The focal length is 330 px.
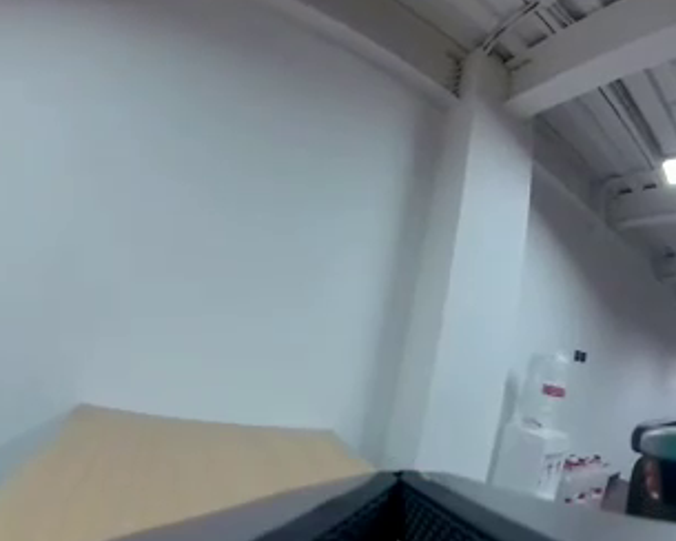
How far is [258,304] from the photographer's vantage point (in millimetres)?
1274

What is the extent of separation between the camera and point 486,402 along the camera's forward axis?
142.6 cm

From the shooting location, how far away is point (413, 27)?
5.128 ft

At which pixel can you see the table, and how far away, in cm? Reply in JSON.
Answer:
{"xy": [158, 482], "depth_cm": 65.3}

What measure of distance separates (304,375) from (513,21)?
6.564ft

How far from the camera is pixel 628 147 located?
1908mm

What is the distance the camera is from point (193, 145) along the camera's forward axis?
1213 millimetres

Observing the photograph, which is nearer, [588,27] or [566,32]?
[588,27]

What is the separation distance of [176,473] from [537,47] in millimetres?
2374

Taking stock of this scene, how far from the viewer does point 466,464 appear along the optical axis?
1351 mm

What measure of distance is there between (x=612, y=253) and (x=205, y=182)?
3338 millimetres

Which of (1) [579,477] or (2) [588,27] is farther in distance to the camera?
(1) [579,477]

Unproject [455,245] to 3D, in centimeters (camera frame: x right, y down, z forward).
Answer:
(51.2, -12.0, 141.7)

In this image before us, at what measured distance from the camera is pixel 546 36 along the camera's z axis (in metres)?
1.426

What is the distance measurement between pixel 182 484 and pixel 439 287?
120.1cm

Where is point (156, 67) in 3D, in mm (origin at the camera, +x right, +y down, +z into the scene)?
(-709, -790, 1160)

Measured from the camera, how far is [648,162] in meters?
1.951

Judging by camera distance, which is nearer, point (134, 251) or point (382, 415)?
point (134, 251)
